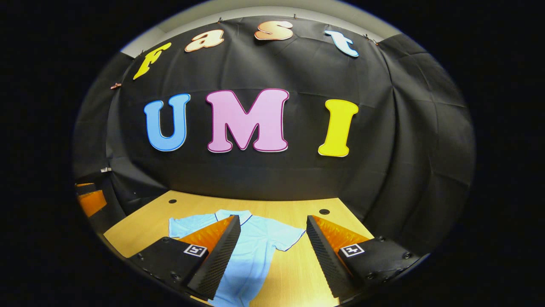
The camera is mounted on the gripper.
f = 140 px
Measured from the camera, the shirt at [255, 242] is 0.389 m away.
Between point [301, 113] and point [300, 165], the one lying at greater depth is point [300, 165].
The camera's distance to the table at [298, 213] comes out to 0.598 m.
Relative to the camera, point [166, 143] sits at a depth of 0.545 m.
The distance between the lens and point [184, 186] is 0.699 m.
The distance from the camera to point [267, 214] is 0.600 m.
